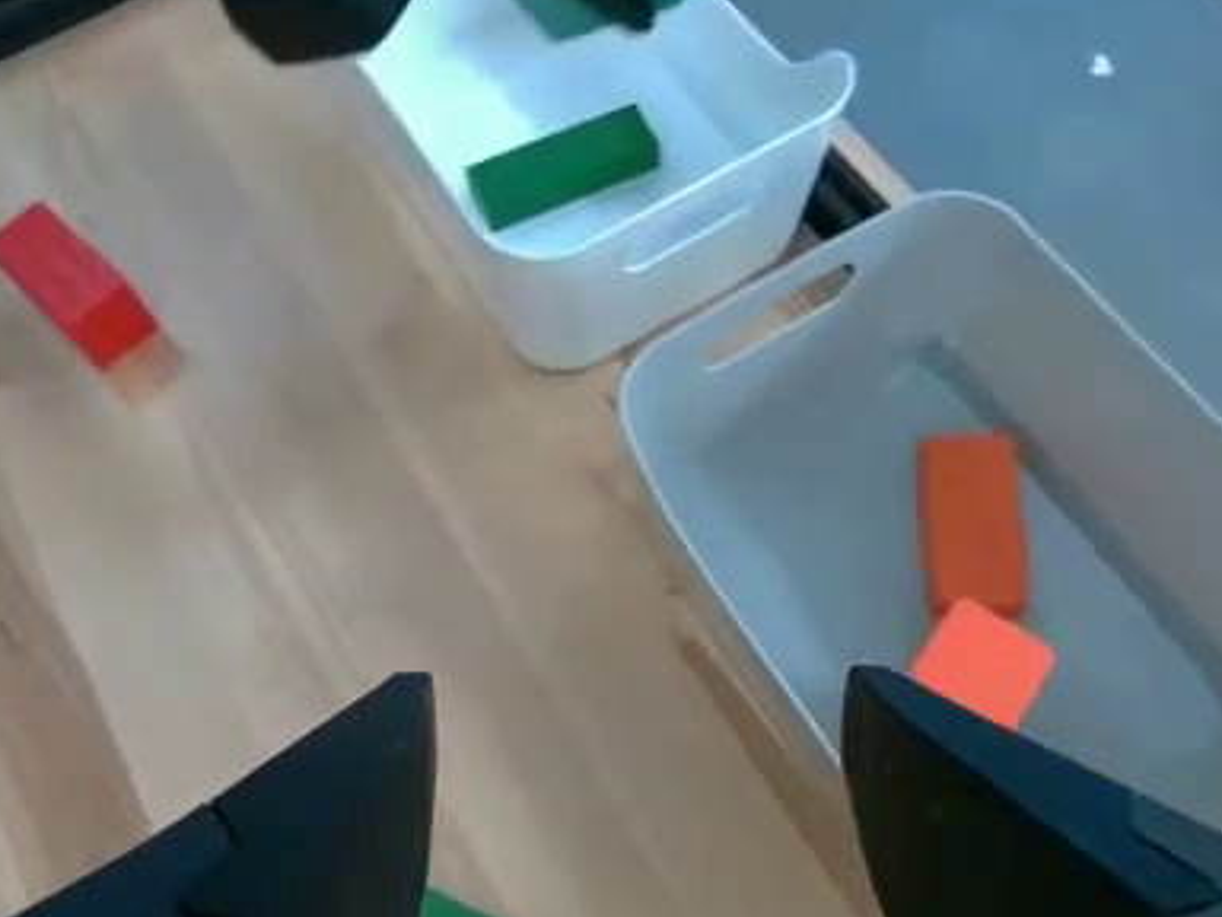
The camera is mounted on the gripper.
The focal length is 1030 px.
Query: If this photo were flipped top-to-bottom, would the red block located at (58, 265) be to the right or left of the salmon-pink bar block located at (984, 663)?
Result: left
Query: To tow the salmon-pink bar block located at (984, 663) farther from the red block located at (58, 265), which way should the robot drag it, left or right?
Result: right
